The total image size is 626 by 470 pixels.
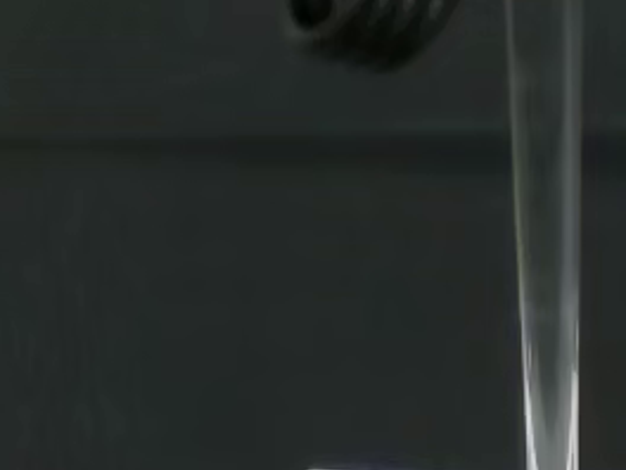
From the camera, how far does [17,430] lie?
0.43 meters

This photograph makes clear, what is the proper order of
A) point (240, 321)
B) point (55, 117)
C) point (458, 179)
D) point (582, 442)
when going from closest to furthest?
1. point (582, 442)
2. point (240, 321)
3. point (458, 179)
4. point (55, 117)

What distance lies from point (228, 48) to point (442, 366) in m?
0.19

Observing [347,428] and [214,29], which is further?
[214,29]

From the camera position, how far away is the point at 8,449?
0.43 meters

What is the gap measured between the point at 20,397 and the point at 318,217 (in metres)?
0.12

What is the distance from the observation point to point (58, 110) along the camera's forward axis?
55.2 cm

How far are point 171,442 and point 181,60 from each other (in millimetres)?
194

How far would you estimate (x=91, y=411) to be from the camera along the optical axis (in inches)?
17.12

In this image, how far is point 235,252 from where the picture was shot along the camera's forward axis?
1.575 ft

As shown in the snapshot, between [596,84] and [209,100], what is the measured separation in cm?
14.2

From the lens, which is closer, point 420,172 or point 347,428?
point 347,428

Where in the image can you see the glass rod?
(548, 347)

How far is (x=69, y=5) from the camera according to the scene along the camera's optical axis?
60.6cm

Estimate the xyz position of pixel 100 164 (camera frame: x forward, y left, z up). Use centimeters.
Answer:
(52.4, 7.7, 2.5)

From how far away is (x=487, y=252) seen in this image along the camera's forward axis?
46.6 cm

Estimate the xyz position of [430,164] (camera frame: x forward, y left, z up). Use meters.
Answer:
(0.502, -0.041, 0.024)

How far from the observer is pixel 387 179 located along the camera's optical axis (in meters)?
0.50
